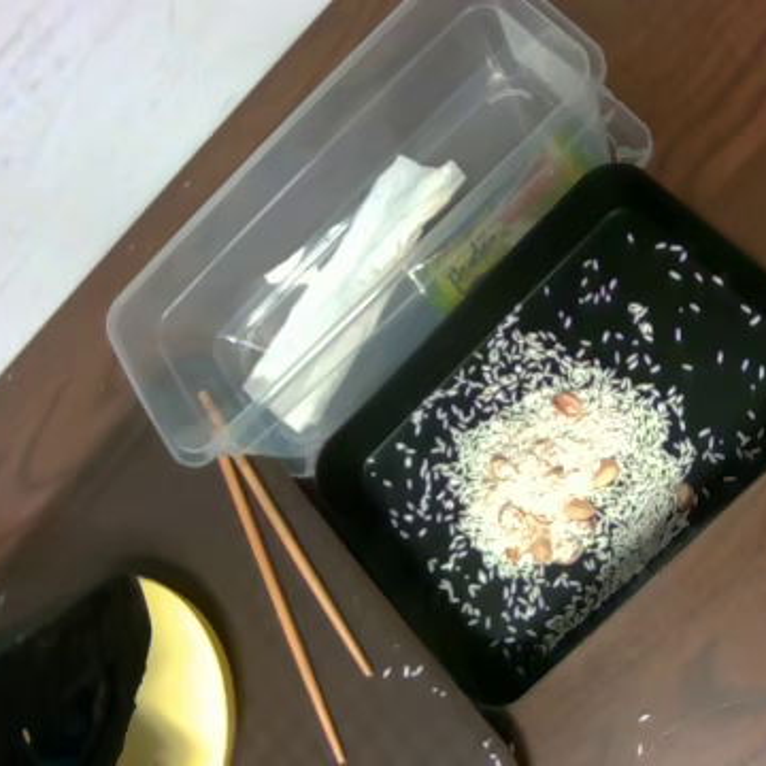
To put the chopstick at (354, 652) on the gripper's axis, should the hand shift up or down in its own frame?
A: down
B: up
A: down

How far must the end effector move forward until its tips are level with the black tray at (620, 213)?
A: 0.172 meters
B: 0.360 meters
B: 0.360 meters

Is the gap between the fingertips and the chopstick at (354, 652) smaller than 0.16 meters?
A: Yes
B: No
B: No

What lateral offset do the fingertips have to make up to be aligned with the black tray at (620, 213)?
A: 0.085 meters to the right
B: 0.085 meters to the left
A: 0.085 meters to the right

